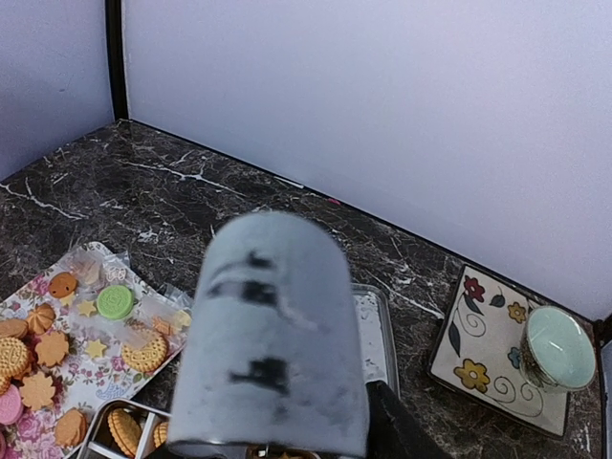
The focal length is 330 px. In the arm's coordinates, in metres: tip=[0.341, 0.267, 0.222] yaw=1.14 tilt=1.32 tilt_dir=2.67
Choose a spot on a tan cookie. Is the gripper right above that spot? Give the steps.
Tan cookie: at (126, 432)
Spot straight below the gripper: (298, 396)
Offset right in the image ≈ -0.045 m
Offset up in the image ≈ -0.023 m
Image right, in the arm's axes = (cos(yaw), sin(yaw)) = (cos(1.14), sin(1.14)) = (0.418, 0.909)
Image up, in the arm's axes = (-sin(yaw), cos(yaw)) = (-0.909, 0.418)
Move = offset right × image right + offset up × image up = -0.045 × (0.418, 0.909) + (-0.023) × (-0.909, 0.418) = (0.002, -0.051) m
Target = tip + move = (0.341, 0.267) + (0.002, -0.051) = (0.343, 0.216) m
Distance to move = √(0.002² + (-0.051)²) = 0.051 m
Lined up (within 0.02 m)? 0.051 ≥ 0.02, so no
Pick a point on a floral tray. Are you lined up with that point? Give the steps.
Floral tray: at (86, 382)
Spot straight below the gripper: (298, 396)
Offset right in the image ≈ -0.182 m
Offset up in the image ≈ 0.061 m
Image right, in the arm's axes = (cos(yaw), sin(yaw)) = (cos(1.14), sin(1.14)) = (0.418, 0.909)
Image up, in the arm's axes = (-sin(yaw), cos(yaw)) = (-0.909, 0.418)
Move = offset right × image right + offset up × image up = -0.182 × (0.418, 0.909) + 0.061 × (-0.909, 0.418) = (-0.132, -0.140) m
Target = tip + move = (0.341, 0.267) + (-0.132, -0.140) = (0.209, 0.127) m
Distance to move = √((-0.132)² + (-0.140)²) = 0.192 m
Lined up (within 0.02 m)? 0.192 ≥ 0.02, so no
